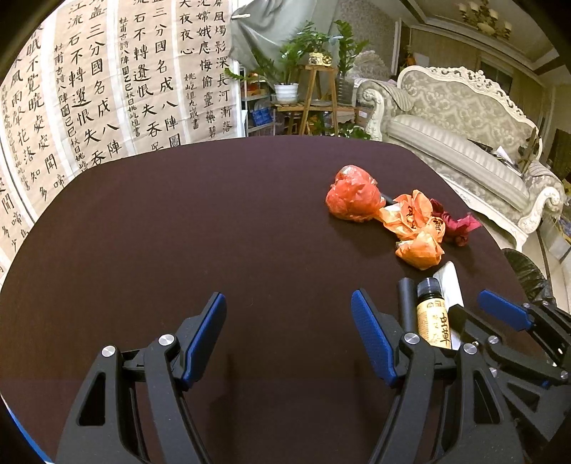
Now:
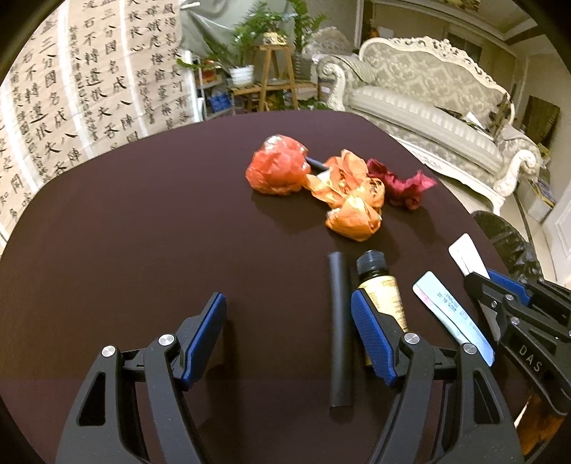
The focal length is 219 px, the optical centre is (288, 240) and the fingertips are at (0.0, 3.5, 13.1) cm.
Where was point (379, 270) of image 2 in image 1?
[434, 293]
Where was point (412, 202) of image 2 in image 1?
[460, 240]
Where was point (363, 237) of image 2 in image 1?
[426, 267]
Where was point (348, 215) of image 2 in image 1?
[419, 247]
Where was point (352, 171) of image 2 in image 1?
[421, 209]
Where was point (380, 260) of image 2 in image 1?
[436, 286]
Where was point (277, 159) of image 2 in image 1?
[361, 190]
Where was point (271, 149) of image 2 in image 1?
[355, 180]
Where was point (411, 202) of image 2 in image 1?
[460, 239]
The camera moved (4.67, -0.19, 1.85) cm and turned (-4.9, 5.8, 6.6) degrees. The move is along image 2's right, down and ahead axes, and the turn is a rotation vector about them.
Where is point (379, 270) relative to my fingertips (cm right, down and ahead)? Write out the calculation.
Same point in image 1: (434, 293)
Lens distortion: too large to triangulate
Depth ≈ 12.4 cm
Right of the camera ≈ 5.5 cm
Down from the camera ≈ 1.8 cm
From the fingertips = (right, down, depth) - fingertips = (5.5, 1.8, 12.4) - (0.0, 3.5, 13.1) = (5.5, -1.7, -0.7) cm
Between the fingers? no
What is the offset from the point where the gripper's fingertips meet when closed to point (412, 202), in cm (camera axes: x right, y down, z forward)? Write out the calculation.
Same point in image 1: (460, 240)
Lens distortion: too large to triangulate
Depth ≈ 17.2 cm
Right of the camera ≈ 11.1 cm
Down from the camera ≈ -3.4 cm
From the fingertips = (right, down, depth) - fingertips = (11.1, -3.4, 17.2) - (0.0, 3.5, 13.1) = (11.1, -6.9, 4.1) cm
Between the fingers? no
